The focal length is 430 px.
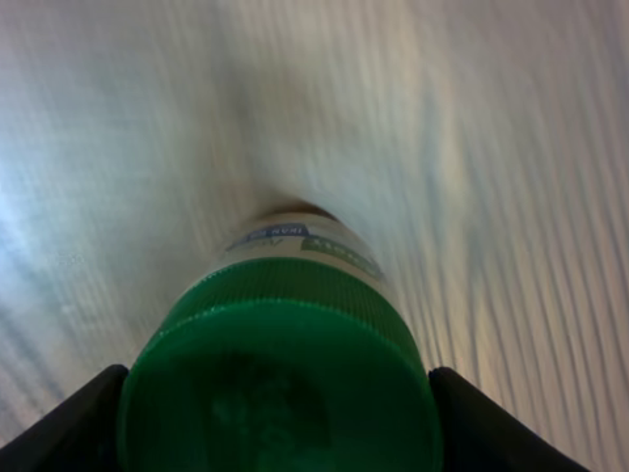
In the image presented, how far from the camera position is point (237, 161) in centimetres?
15.5

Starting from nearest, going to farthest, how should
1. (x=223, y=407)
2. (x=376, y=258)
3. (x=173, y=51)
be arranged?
(x=223, y=407)
(x=173, y=51)
(x=376, y=258)

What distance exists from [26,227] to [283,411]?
5.07 inches

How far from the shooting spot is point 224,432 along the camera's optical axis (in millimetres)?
74

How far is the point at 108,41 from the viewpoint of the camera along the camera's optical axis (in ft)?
0.456

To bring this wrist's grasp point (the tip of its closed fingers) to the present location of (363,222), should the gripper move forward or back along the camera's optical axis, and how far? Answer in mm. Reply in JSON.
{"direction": "forward", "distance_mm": 73}

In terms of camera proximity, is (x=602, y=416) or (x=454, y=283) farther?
(x=602, y=416)

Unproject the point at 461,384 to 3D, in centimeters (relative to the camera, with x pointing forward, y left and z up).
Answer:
(8.4, -2.9, -2.9)

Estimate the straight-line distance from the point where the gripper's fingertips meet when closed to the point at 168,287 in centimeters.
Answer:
8.6

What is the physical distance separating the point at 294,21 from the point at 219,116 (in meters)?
0.042

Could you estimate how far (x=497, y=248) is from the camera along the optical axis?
18.0cm

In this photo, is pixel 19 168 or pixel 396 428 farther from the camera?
pixel 19 168

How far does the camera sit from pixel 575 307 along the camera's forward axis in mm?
193

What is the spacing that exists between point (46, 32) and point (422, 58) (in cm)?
13.0

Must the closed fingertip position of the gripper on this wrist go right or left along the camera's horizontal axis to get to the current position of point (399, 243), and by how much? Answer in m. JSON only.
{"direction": "right", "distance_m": 0.039}

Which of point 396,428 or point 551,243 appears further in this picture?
point 551,243

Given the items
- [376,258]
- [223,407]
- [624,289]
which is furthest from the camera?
[624,289]

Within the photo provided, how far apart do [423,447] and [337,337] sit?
25mm

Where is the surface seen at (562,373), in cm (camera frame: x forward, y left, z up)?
(20.0, -11.4, -6.3)

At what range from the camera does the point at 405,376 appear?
0.073 metres

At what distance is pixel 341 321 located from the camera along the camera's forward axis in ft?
0.233

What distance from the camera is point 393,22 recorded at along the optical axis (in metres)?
0.153

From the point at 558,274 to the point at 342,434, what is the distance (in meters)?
0.152

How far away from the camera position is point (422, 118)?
0.533 ft

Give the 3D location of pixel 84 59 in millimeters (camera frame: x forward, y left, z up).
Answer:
(139, 78, 60)

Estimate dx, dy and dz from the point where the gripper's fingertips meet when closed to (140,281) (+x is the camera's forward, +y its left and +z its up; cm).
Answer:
(6.5, 6.1, 1.7)

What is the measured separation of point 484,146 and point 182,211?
0.119 m
